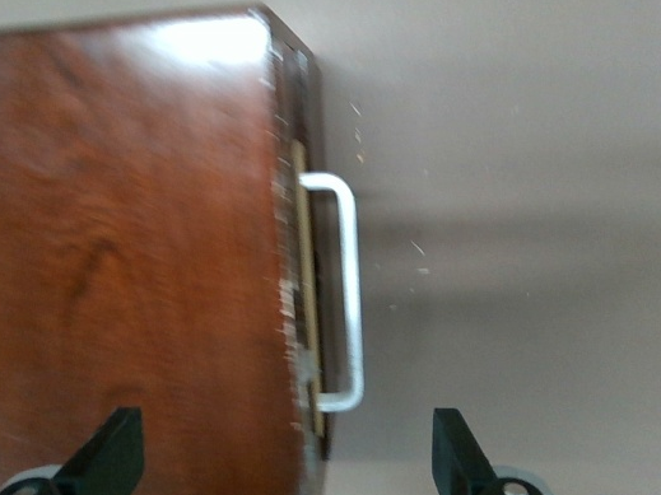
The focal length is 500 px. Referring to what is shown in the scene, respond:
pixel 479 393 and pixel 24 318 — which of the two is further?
pixel 479 393

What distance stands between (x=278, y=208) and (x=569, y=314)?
1.153ft

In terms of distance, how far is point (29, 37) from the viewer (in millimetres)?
244

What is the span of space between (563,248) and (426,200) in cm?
13.6

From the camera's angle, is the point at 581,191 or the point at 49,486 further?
the point at 581,191

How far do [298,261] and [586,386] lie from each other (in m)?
0.365

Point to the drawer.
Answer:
(303, 279)

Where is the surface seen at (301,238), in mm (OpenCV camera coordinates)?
(-18, -6, 306)

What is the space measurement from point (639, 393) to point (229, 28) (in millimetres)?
508

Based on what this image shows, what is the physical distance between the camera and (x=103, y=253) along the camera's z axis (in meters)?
0.272

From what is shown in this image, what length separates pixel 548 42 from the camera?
1.378ft

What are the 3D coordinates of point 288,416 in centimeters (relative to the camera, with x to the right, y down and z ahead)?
(-2.5, 10.0, 29.2)

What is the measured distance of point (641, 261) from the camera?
1.518 ft

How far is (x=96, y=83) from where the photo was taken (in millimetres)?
248

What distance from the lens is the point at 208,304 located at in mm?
276

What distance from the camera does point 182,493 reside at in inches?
12.26

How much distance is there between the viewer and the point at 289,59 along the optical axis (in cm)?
28.4

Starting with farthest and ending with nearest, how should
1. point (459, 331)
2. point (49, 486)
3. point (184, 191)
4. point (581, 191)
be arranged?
point (459, 331)
point (581, 191)
point (184, 191)
point (49, 486)
